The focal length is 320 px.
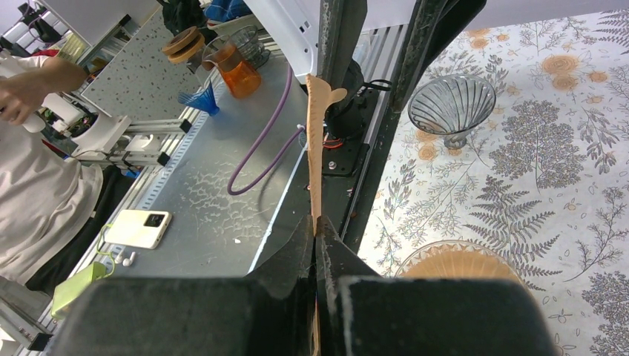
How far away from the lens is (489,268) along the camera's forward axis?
0.278 meters

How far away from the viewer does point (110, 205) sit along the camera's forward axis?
36.71 inches

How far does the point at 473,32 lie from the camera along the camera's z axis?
1.990ft

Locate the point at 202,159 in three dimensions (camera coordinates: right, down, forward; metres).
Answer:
(-0.264, -0.050, 0.733)

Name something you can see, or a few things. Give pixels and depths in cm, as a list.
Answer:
- filter (203, 101): 79.0 cm

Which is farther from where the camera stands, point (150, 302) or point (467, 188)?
point (467, 188)

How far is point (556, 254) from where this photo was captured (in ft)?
1.162

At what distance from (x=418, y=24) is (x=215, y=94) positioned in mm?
842

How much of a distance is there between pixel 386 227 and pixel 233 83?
0.538m

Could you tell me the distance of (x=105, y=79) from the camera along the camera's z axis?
70.32 inches

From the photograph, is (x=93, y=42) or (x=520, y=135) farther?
(x=93, y=42)

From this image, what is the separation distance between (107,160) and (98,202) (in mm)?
127

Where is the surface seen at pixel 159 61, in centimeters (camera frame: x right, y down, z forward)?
(-100.6, -76.0, 202.1)

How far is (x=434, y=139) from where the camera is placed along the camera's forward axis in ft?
1.664

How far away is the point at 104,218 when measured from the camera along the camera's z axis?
0.915 m

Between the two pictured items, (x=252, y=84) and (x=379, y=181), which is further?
(x=252, y=84)

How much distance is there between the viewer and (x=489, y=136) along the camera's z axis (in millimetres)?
469

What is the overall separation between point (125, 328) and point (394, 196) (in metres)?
0.467
